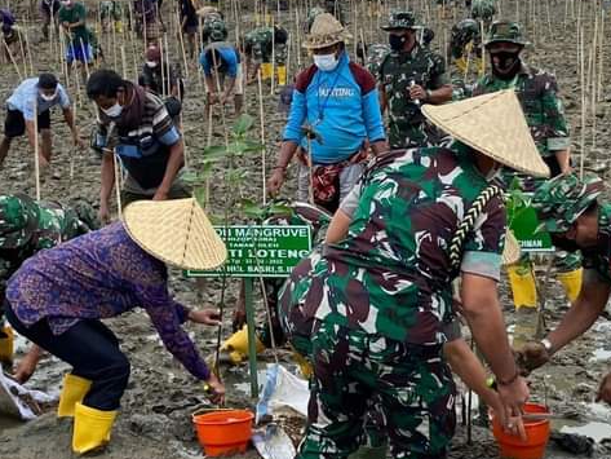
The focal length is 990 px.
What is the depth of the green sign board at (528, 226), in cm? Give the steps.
Edges: (513, 192), (541, 252)
Physical size ≈ 28.4 cm
Size in pixels = √((541 − 513)² + (252 − 192)²) = 66 px
Depth = focal length × physical size ÷ size in pixels = 990 × 28.4 ÷ 66 = 426.0 cm
